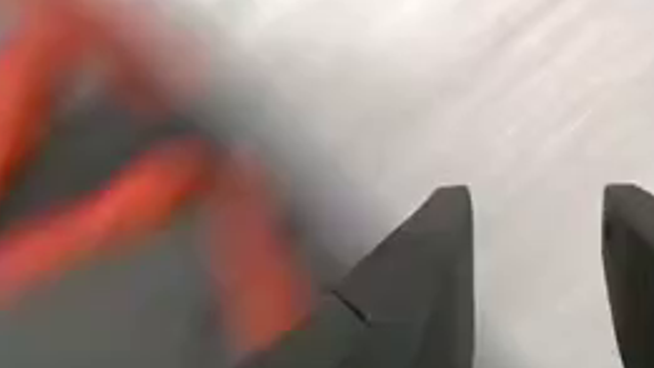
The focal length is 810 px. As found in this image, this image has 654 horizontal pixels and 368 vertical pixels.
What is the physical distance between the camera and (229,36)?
209mm

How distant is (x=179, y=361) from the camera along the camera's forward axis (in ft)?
0.738

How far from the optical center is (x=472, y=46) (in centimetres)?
22.1

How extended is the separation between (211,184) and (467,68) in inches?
2.94

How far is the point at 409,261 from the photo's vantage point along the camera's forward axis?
0.267ft

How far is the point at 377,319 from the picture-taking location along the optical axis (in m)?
0.070

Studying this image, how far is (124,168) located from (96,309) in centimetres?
3.6

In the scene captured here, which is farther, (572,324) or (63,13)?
(572,324)

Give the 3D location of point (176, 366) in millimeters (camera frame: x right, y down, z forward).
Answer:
(-38, 47, 225)

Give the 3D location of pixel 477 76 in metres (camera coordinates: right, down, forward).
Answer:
(0.042, -0.030, 0.223)

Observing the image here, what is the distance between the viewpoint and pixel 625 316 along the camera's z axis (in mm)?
91

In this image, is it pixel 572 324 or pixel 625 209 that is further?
pixel 572 324

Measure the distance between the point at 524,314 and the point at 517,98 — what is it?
2.54 inches

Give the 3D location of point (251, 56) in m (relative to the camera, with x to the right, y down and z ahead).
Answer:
(-0.019, -0.033, 0.211)

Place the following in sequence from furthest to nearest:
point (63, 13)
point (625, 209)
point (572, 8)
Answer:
point (572, 8) > point (63, 13) > point (625, 209)

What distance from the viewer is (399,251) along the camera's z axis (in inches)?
3.30

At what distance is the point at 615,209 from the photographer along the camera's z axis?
0.309ft

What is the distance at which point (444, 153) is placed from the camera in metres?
0.226

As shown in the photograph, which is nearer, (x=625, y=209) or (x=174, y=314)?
(x=625, y=209)

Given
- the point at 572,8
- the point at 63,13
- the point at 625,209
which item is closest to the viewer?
the point at 625,209

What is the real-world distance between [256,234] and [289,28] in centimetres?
5.4

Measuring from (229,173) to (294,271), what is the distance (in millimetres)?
32
